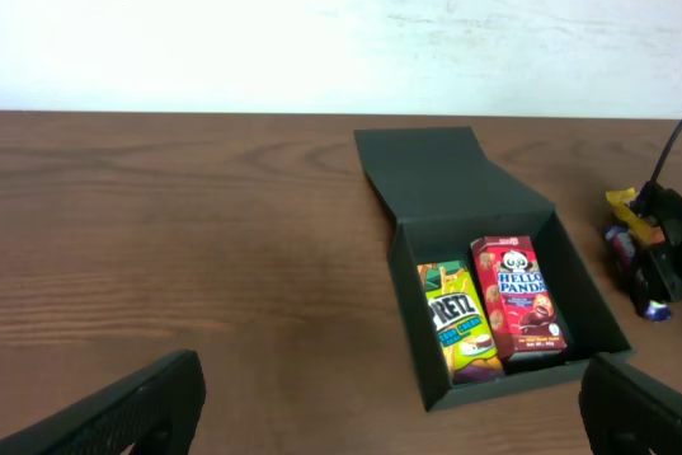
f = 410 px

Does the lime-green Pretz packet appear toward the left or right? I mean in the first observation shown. right
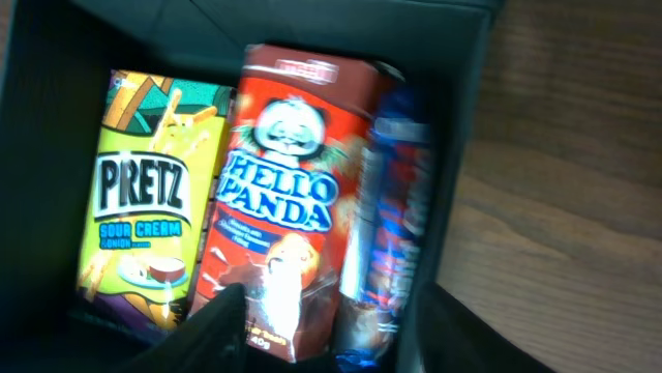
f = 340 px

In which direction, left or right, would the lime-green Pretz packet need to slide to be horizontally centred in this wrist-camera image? right
